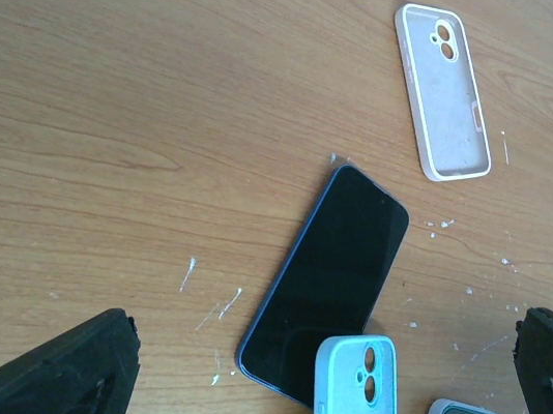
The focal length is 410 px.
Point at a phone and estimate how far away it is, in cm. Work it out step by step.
Position in the image: (322, 295)
Opposite edges: (273, 389), (381, 189)
Size in pixels = √((381 − 273)² + (389 − 189)²) = 227 px
True size ≈ 14.6 cm
Distance from the camera = focal length × true size / size in pixels = 410 × 14.6 / 227 = 26.4 cm
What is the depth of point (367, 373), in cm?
24.9
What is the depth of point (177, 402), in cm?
20.8
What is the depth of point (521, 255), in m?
0.379
